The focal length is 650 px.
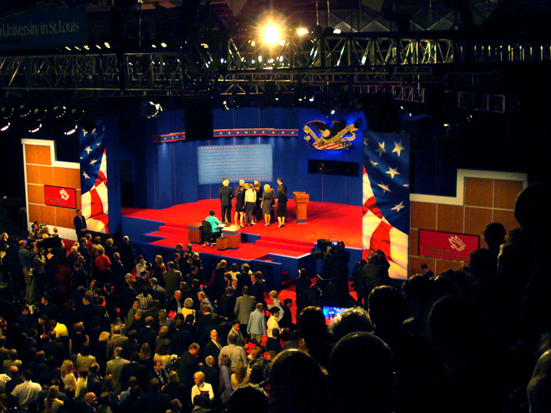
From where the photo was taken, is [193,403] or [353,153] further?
[353,153]

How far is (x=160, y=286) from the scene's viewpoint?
37.5ft

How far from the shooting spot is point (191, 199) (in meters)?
20.5

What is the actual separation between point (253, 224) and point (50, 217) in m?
5.75

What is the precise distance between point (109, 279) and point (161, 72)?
3.89 metres

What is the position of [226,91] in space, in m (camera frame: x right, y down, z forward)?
(-1.34, -3.13, 17.78)

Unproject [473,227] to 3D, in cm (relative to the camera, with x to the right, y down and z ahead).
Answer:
(381, 40, 1269)

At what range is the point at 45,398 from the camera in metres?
6.84

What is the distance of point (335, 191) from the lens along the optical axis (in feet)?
69.4

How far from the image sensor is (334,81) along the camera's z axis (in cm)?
1503

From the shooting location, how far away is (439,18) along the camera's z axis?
1337 centimetres

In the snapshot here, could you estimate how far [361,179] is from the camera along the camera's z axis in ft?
66.9

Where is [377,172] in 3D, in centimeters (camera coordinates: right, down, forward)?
(210, -70, 1352)

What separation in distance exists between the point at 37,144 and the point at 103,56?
21.2 feet

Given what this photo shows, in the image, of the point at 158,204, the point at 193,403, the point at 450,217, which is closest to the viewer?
the point at 193,403

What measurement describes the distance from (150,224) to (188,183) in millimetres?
3268

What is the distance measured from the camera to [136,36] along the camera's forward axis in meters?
13.8

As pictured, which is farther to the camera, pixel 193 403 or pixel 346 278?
pixel 346 278

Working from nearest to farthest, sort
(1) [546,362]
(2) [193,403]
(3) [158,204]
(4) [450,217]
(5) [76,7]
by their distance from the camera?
1. (1) [546,362]
2. (2) [193,403]
3. (5) [76,7]
4. (4) [450,217]
5. (3) [158,204]

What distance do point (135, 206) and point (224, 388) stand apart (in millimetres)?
12457

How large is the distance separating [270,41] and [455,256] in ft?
18.2

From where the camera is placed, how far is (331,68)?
10363 mm

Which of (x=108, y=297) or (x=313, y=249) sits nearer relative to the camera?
(x=108, y=297)
